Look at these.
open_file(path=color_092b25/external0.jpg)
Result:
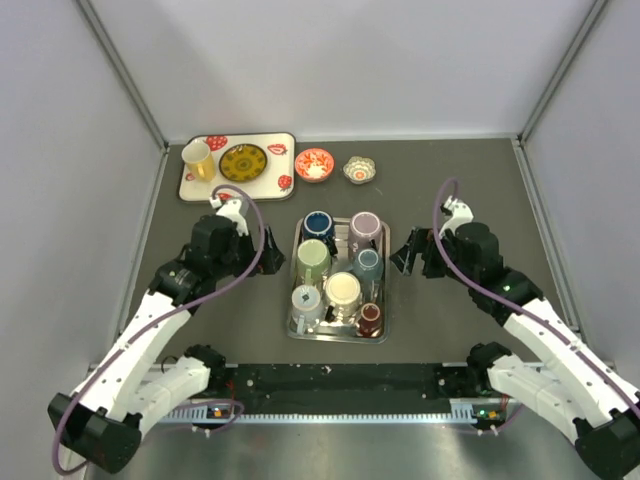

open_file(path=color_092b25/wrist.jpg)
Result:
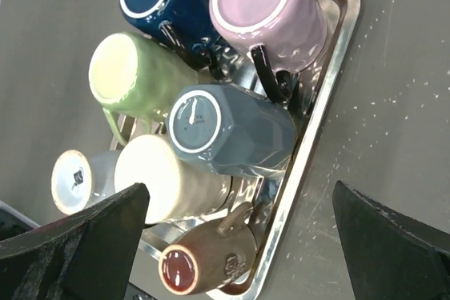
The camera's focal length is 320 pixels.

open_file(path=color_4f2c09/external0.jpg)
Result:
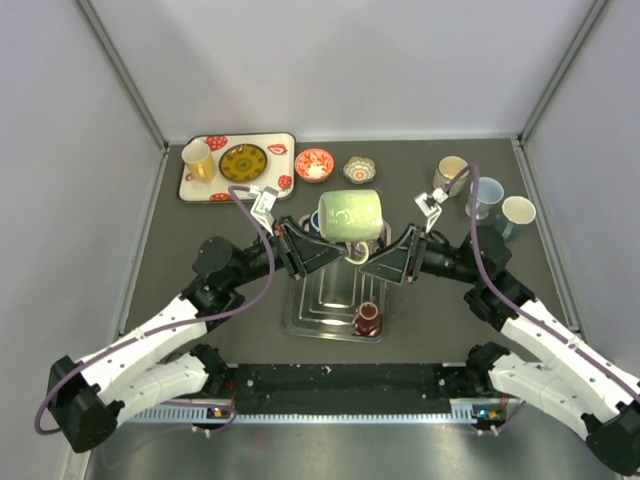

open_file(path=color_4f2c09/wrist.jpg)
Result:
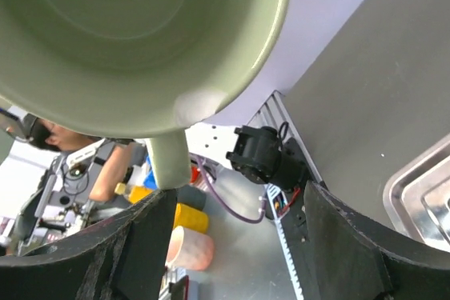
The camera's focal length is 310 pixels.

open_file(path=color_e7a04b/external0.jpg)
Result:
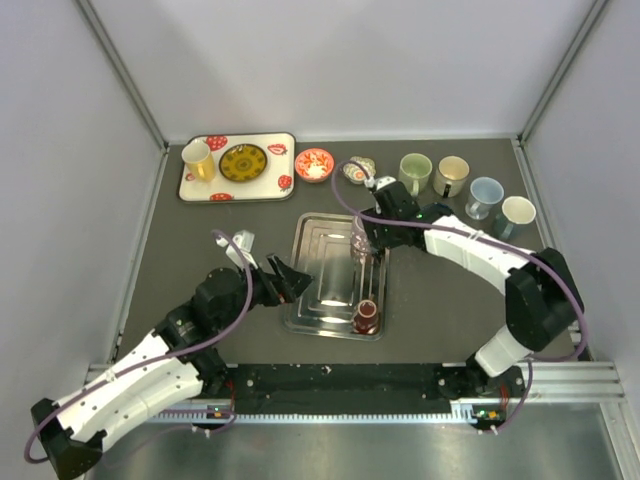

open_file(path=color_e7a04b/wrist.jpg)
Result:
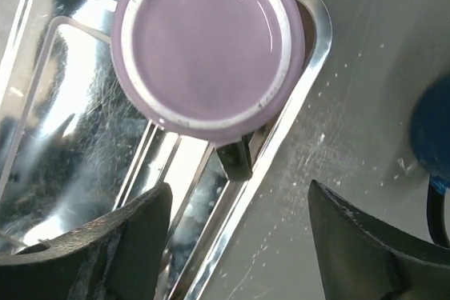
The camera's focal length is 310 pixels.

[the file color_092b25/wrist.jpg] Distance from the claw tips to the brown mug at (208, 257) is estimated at 14.1 cm.
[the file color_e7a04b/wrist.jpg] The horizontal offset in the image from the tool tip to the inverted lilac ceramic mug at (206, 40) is 1.3 cm left.
